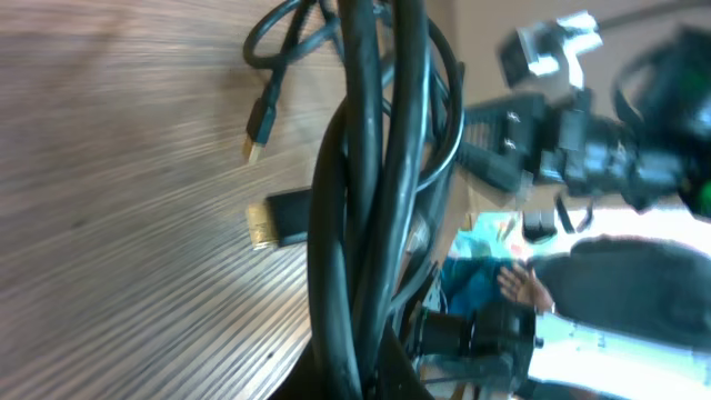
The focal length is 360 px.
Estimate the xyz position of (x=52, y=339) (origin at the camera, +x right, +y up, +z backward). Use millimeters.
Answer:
(-125, -57, -146)

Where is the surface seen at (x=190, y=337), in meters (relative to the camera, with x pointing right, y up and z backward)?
(-0.094, -0.077, -0.203)

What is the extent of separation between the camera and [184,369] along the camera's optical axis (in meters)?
0.199

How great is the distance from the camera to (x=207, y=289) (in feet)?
0.697

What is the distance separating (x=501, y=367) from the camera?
41.2 cm

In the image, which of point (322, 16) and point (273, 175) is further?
point (322, 16)

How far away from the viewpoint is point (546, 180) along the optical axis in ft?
0.883

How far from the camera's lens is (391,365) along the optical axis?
65mm

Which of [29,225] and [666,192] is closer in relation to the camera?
[29,225]

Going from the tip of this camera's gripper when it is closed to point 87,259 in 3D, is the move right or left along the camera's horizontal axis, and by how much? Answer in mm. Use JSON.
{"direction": "left", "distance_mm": 118}

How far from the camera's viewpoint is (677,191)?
276 mm

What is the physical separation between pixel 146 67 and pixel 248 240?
0.384ft

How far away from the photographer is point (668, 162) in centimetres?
27.0

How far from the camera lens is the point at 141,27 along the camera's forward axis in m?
0.179

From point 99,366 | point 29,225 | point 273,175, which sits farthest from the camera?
point 273,175

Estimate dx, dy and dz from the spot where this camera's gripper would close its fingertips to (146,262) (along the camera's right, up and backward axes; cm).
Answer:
(-10.5, 0.3, -8.5)

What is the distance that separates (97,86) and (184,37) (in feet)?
0.195

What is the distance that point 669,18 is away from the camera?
0.643 metres

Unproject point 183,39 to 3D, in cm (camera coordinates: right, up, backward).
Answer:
(-9.6, 9.0, -19.9)

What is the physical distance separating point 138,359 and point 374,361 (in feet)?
0.539

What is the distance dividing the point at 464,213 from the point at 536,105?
0.606 metres

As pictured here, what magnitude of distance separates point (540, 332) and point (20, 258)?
45.8cm

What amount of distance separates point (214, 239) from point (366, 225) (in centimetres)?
17.6

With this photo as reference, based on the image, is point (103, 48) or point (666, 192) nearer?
point (103, 48)

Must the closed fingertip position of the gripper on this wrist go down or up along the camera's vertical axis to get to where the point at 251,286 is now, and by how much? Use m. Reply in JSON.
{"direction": "down", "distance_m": 0.024}

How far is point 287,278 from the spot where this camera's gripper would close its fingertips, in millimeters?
192

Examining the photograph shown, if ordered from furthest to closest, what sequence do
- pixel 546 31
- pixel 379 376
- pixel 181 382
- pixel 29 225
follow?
pixel 546 31 → pixel 181 382 → pixel 29 225 → pixel 379 376
